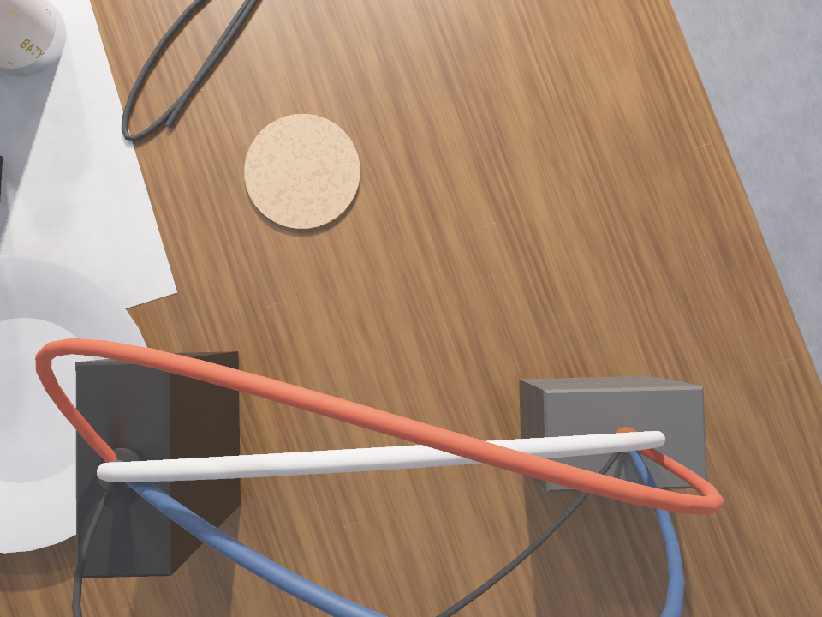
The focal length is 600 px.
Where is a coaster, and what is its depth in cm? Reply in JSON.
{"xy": [302, 171], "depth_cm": 47.8}
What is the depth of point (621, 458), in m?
0.384
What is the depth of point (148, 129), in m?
0.478
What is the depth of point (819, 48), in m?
1.101
